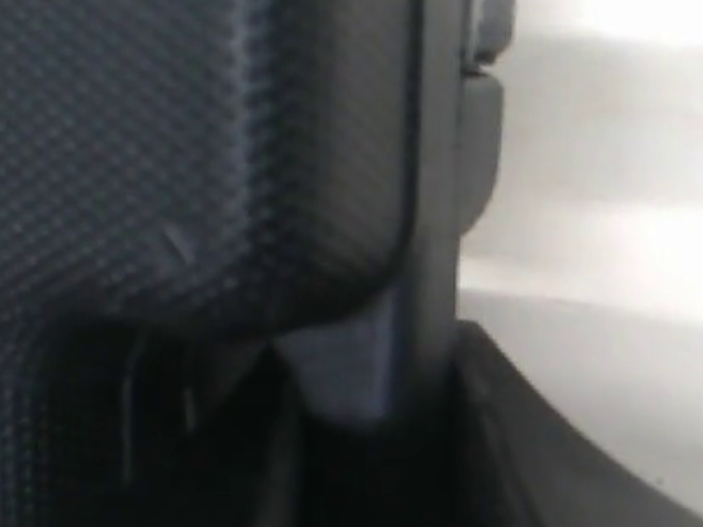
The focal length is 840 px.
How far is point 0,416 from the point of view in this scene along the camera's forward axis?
0.091 metres

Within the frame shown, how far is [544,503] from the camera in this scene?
72mm

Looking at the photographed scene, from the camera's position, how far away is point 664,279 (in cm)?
14.1

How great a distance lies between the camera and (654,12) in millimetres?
135

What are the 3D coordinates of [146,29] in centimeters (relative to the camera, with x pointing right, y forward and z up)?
(-1.8, 7.2, 2.0)

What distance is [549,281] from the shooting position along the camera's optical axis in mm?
149

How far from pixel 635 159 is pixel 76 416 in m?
0.097

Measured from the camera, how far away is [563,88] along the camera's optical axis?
143 millimetres

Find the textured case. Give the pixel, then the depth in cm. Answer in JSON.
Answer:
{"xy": [64, 67], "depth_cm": 7.6}

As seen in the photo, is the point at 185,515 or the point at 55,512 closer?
the point at 185,515

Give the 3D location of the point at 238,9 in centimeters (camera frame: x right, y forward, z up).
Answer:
(-0.9, 6.9, 2.1)

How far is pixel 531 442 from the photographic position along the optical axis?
8.3 cm

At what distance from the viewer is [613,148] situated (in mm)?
141

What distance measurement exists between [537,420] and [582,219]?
0.066 metres

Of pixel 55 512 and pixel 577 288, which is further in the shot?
pixel 577 288

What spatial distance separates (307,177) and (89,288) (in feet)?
0.081

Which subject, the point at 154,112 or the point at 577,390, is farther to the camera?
the point at 577,390
